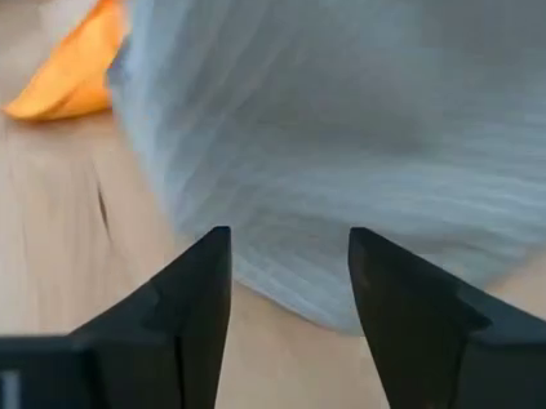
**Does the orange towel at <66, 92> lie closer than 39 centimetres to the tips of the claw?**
Yes.

